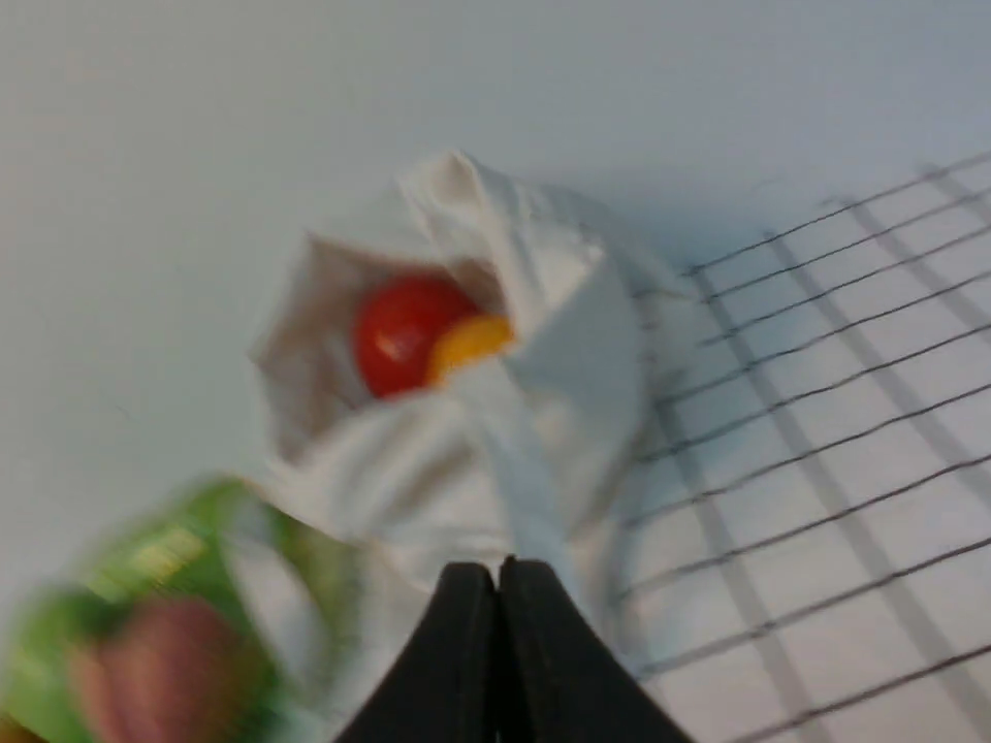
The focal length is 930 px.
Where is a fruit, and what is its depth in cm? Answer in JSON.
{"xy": [411, 311], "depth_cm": 53.3}
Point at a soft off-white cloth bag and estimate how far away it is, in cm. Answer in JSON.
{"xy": [461, 471], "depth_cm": 41.3}
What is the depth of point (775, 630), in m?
0.367
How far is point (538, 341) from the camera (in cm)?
40.9
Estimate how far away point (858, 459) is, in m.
0.413
